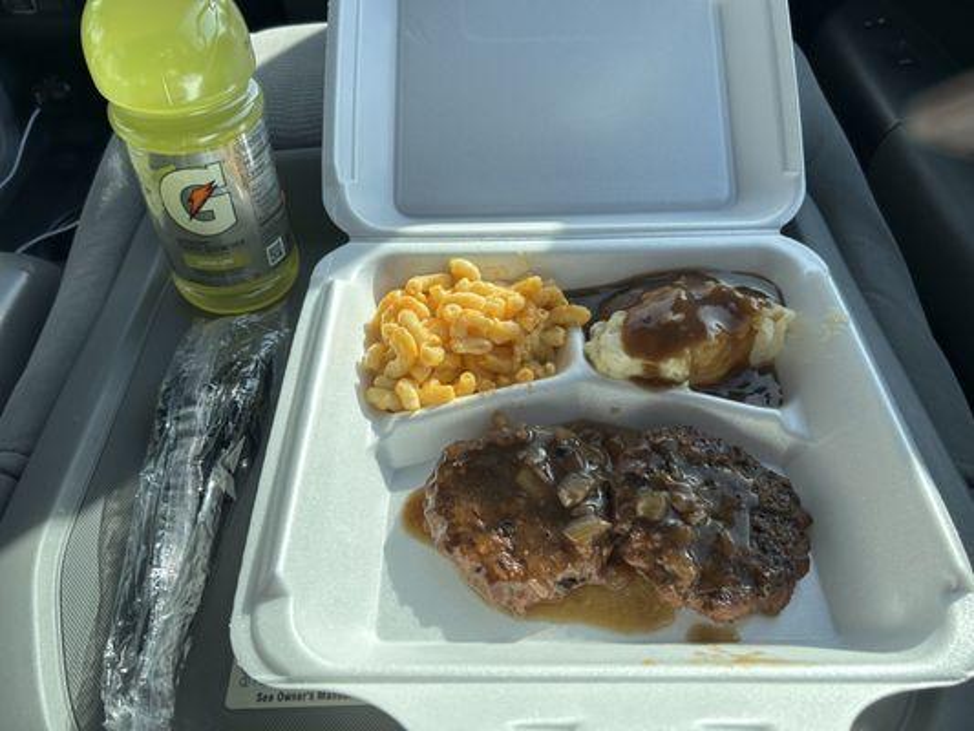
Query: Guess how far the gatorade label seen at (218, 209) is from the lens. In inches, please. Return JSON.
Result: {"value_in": 25.6}
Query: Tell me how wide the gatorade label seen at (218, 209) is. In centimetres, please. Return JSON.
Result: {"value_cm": 6.6}
